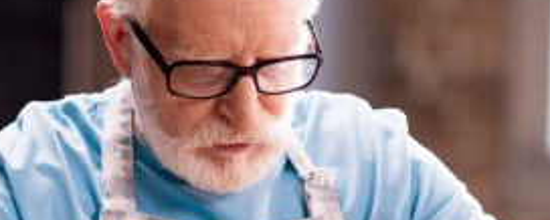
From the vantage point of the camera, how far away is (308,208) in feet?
6.68

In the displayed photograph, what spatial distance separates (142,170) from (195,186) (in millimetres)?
64

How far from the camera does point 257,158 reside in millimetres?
1960

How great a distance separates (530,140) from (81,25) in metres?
1.22

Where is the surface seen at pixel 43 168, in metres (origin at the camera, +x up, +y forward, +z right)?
(-0.06, 1.98, -0.24)

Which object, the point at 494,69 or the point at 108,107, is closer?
the point at 108,107

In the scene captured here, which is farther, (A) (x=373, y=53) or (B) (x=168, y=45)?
(A) (x=373, y=53)

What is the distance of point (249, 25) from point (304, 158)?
234 millimetres

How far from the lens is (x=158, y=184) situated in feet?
6.58

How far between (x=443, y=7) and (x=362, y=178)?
257cm

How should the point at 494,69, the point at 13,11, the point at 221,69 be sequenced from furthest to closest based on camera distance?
the point at 13,11
the point at 494,69
the point at 221,69

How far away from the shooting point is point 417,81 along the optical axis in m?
4.66

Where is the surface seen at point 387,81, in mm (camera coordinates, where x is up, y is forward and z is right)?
(71, 4715, 280)

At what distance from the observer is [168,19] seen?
6.22 feet

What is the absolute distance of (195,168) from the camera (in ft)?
6.42

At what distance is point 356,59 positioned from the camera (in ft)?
15.2

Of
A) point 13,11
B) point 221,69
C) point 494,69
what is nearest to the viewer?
point 221,69

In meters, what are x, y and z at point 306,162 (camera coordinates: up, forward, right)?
(-0.06, 2.05, 0.03)

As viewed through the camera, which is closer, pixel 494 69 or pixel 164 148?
pixel 164 148

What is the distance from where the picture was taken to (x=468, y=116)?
4.58 metres

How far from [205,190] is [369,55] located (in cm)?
271

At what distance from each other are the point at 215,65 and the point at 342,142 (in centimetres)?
25

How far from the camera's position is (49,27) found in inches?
210
